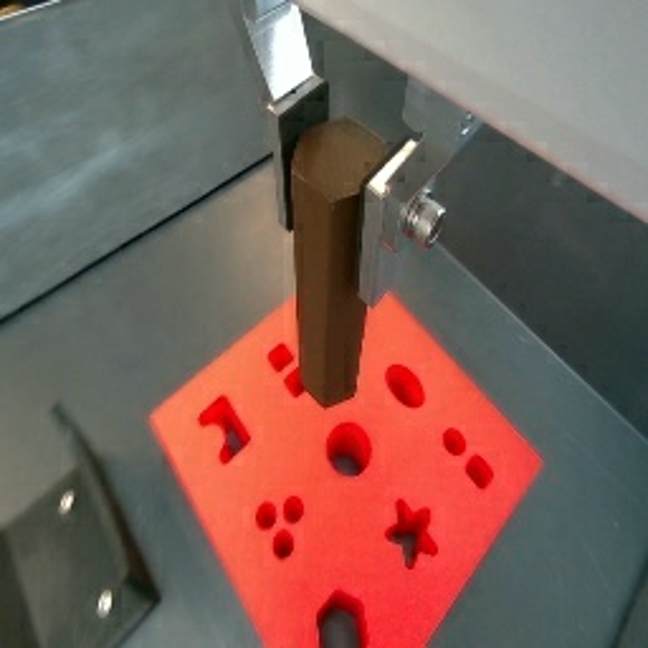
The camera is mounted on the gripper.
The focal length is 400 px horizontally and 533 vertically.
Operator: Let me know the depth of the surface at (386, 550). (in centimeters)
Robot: I'd estimate 28.0 cm.
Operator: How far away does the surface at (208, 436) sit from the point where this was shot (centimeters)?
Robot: The depth is 31.4 cm.
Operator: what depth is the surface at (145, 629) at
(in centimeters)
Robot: Somewhere near 29.5 cm.
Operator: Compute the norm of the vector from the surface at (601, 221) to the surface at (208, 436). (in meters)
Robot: 0.363 m
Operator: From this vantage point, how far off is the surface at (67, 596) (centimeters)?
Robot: About 29.6 cm from the camera.
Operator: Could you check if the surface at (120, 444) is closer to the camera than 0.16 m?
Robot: No
